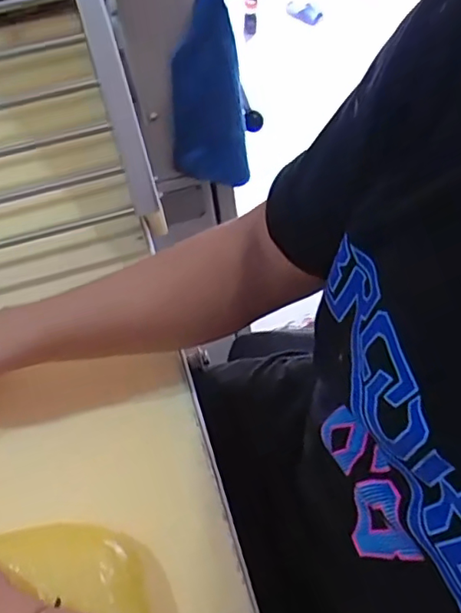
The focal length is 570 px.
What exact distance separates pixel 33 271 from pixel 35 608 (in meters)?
0.321

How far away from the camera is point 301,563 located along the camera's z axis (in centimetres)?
64.1

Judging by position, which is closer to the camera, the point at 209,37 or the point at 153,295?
the point at 153,295

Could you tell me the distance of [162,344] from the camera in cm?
47.9

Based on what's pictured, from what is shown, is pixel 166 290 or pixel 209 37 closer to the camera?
pixel 166 290

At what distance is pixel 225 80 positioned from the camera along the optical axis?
0.748 m

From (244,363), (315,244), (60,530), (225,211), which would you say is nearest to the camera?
(315,244)

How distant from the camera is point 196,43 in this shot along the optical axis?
69.7cm

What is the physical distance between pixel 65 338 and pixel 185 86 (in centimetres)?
42.2

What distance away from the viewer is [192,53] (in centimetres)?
70.5

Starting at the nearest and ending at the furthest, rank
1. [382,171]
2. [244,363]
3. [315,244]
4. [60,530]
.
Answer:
[382,171], [315,244], [60,530], [244,363]

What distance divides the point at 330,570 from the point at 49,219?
50.0 centimetres

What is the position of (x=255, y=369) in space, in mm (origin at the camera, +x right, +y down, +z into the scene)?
(28, 71, 640)

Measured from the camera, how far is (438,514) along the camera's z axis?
0.255 meters

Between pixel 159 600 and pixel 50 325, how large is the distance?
23.4 centimetres

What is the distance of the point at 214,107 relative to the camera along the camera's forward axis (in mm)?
766

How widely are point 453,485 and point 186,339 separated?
27.9cm

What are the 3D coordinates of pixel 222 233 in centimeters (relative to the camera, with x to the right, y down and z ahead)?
(-0.7, -5.9, 45.9)

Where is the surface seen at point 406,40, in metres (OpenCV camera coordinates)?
(0.084, -0.128, 0.274)

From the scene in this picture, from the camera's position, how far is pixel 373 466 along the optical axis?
1.056 feet

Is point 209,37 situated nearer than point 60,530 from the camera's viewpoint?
No

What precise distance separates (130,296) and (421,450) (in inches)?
11.08

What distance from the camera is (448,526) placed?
0.247m
